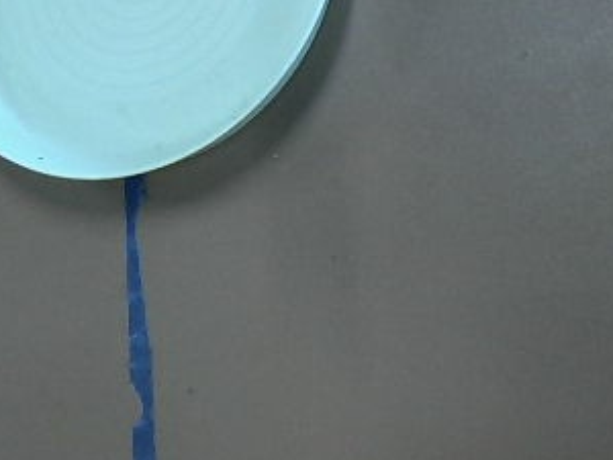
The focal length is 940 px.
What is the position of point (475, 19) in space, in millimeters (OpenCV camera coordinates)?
(62, -77, 350)

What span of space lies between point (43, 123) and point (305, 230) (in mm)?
119

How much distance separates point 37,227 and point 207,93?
90 mm

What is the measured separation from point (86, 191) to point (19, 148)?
1.17 inches

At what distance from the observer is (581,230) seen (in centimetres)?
32.2

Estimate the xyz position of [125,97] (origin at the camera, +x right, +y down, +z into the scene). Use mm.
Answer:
(-71, -52, 391)

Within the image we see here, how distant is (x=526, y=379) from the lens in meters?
0.319

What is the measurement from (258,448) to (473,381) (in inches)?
3.33

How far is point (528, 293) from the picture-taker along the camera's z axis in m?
0.324

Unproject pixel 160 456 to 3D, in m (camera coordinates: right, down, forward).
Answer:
(-0.056, 0.087, 0.362)

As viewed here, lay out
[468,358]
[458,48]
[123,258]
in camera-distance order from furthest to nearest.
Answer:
[123,258], [458,48], [468,358]

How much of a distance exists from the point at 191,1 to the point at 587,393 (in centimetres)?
21.6

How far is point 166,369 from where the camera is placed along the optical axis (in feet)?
1.207

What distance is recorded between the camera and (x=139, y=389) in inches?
14.58

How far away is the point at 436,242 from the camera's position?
1.113ft

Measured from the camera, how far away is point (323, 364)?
1.135ft

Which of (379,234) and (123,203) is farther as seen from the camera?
(123,203)

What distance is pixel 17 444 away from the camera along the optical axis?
38.5cm

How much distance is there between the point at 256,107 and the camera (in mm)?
355

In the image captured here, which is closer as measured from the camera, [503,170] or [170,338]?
[503,170]

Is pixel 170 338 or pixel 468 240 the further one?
pixel 170 338

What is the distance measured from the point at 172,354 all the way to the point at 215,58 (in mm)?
116

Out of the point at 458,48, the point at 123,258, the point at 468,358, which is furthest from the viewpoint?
the point at 123,258
